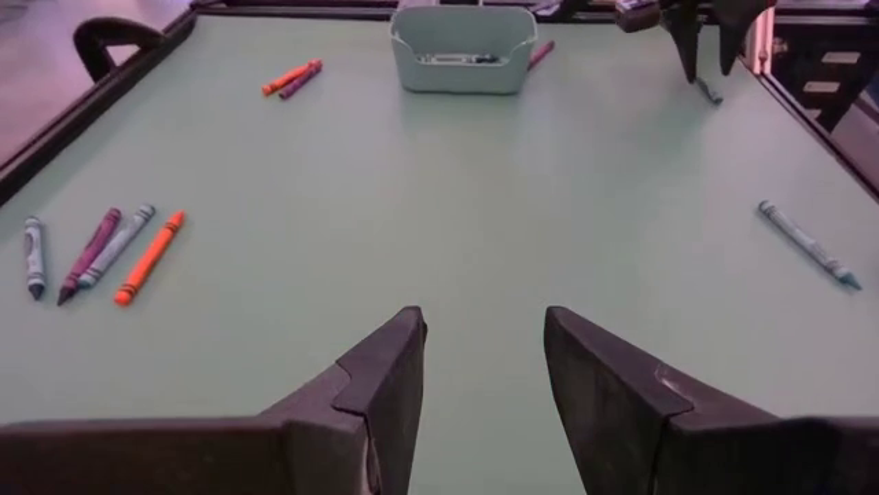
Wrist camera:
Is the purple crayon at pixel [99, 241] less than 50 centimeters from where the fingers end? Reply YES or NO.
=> YES
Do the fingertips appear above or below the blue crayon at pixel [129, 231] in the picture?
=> below
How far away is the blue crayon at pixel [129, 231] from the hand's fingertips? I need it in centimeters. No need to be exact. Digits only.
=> 32
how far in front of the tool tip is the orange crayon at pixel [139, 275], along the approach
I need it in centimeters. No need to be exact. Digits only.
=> 17
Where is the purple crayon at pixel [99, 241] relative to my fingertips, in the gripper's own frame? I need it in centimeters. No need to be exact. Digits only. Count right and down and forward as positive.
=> (-25, 4, 20)
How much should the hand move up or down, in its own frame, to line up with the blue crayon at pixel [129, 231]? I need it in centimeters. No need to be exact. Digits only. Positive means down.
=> 4
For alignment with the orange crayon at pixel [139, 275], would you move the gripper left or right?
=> left
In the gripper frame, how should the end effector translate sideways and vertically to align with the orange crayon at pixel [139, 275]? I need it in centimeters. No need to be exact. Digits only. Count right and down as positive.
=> (-21, 6)
